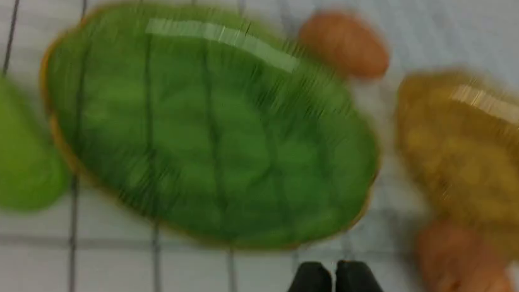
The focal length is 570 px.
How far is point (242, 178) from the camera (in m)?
0.41
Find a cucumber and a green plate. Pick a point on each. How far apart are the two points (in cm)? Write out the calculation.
Cucumber: at (10, 158), depth ≈ 30.7 cm
Green plate: at (207, 123), depth ≈ 43.0 cm
Difference across the image ≈ 8.4 cm
Depth difference = 43.0 - 30.7 = 12.3 cm
Straight-line distance = √(difference across the image² + depth difference²) = √(8.4² + 12.3²) = 14.9 cm
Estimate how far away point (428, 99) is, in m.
0.58
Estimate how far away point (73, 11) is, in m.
0.44
